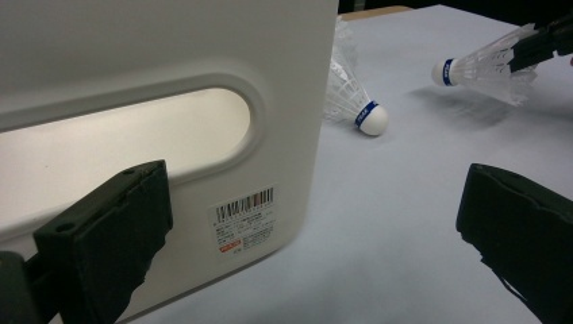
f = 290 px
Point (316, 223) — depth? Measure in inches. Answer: 7.4
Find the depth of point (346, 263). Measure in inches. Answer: 6.6
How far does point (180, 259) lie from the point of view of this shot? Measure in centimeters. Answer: 12.7
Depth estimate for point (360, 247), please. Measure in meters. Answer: 0.175
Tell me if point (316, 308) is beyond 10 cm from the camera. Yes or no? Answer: yes
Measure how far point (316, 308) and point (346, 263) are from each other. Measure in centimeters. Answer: 3.1
